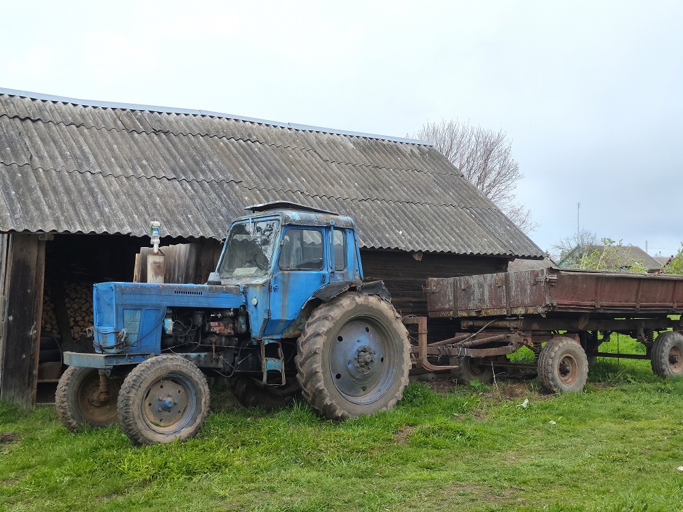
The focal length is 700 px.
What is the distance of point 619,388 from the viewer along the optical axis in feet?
32.6

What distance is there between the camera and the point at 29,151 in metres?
10.6

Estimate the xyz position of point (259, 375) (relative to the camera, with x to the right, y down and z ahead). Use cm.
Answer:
(-92, 135, 799)

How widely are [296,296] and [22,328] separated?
156 inches

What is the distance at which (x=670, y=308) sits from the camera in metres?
10.9

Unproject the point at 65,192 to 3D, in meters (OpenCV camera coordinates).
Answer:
(-3.87, -0.89, 9.97)

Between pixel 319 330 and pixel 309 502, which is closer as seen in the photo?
pixel 309 502

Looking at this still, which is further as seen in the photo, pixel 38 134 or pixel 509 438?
pixel 38 134

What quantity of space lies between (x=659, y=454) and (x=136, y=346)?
5.02m

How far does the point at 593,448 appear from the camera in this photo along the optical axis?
21.0ft

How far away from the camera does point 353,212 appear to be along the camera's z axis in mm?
12157

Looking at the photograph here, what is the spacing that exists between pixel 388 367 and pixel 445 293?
285 cm

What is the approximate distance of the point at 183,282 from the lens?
35.2 feet

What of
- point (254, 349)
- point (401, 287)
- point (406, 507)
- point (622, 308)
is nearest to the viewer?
point (406, 507)

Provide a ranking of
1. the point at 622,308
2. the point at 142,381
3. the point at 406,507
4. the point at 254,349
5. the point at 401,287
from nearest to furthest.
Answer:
the point at 406,507, the point at 142,381, the point at 254,349, the point at 622,308, the point at 401,287

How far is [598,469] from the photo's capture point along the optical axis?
18.8 ft

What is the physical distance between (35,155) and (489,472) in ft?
27.0

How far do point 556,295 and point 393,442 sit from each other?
3.68 m

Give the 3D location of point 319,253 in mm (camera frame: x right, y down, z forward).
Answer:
(-248, -27, 7889)

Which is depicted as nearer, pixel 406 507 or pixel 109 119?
pixel 406 507

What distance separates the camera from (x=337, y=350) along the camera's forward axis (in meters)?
7.67

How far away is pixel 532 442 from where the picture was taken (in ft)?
22.3

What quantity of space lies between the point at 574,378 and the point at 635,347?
6405 mm
